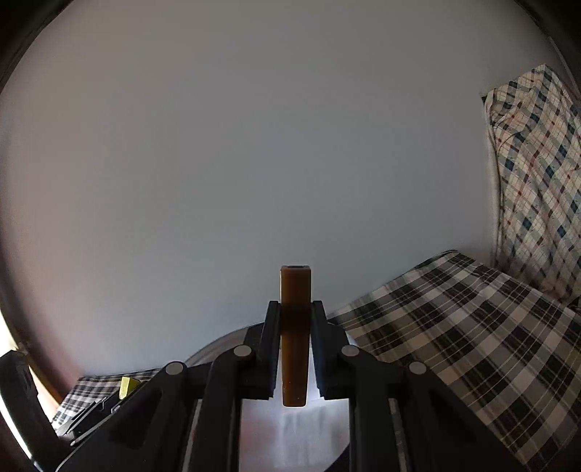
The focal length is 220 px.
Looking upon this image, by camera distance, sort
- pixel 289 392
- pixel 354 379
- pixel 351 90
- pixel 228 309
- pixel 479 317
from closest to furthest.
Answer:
pixel 354 379
pixel 289 392
pixel 479 317
pixel 351 90
pixel 228 309

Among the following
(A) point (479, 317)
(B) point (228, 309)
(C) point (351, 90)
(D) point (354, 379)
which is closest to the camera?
(D) point (354, 379)

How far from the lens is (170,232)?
310 millimetres

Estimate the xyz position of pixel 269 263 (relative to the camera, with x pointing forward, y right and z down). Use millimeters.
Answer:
(335, -34, 23)

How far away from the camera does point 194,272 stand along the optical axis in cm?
33.0

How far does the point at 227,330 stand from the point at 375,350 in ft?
0.81

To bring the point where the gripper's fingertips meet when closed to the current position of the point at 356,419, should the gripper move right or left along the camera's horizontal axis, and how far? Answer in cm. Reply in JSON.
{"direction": "right", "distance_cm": 1.7}

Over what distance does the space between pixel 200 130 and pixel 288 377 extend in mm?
318

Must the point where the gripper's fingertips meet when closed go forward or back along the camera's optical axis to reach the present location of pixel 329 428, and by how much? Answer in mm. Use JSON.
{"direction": "forward", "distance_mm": 21}

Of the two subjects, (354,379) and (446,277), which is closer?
(354,379)

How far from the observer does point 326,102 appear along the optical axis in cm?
27.7

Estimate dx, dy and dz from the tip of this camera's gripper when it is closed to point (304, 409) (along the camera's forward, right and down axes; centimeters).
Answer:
(4.5, 1.0, 11.8)

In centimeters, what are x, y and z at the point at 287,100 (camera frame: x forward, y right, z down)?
(27.1, -0.7, -21.2)

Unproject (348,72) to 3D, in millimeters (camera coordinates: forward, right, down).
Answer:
(262, 87, -273)

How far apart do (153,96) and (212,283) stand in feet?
1.06

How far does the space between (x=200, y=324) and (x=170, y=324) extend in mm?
63

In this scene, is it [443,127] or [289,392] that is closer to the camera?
[289,392]

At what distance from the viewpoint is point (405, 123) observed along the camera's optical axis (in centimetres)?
29.2

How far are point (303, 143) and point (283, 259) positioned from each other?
0.17 metres

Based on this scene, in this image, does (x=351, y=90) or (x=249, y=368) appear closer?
(x=249, y=368)

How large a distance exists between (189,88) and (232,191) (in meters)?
0.18

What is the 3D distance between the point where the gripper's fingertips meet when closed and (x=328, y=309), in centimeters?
25.1

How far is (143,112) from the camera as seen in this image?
9.75 inches

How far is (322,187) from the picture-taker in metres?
0.31

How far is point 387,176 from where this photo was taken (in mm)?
314

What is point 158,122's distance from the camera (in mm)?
258

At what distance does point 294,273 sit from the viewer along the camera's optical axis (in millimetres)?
124
